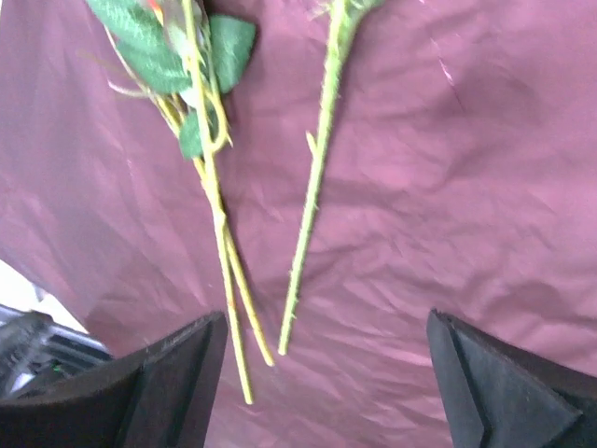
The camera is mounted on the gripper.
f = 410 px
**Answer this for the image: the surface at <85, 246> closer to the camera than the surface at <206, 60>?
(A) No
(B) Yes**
(A) No

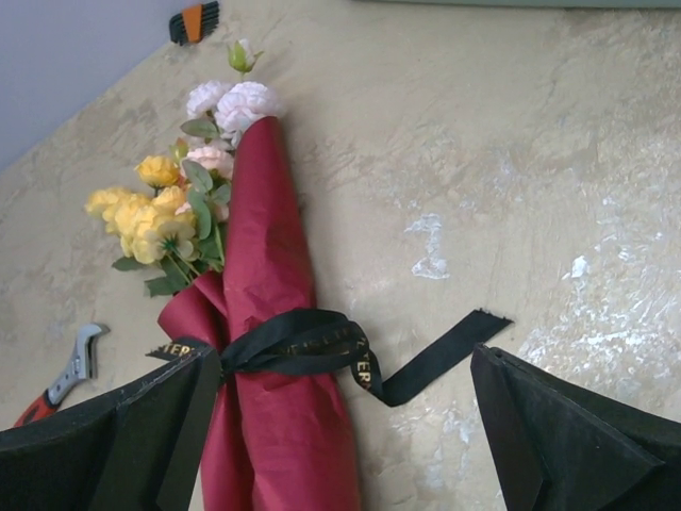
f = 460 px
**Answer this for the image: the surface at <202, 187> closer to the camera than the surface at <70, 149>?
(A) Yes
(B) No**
(A) Yes

